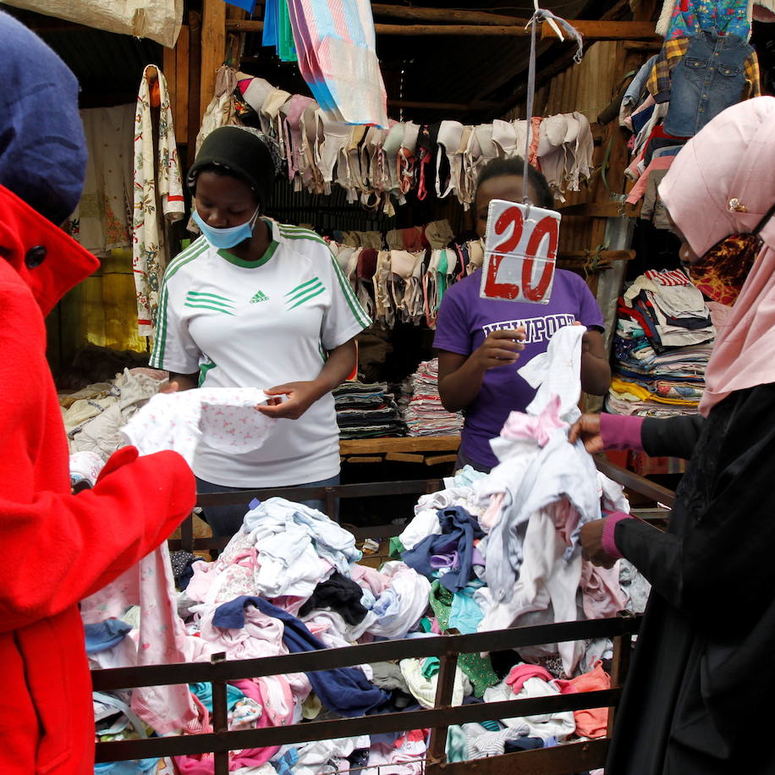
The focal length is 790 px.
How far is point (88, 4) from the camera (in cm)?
200.3
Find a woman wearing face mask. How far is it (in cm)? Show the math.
Position in the image: (258, 322)
Endpoints: (230, 127), (279, 486)
Size in pixels = √((279 - 230)² + (486 - 127)²) = 362 px
Real size ≈ 74.8 cm
Distance = focal length × real size / size in pixels = 790 × 74.8 / 362 = 163.2 cm
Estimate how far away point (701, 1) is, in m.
2.27
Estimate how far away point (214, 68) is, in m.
2.32
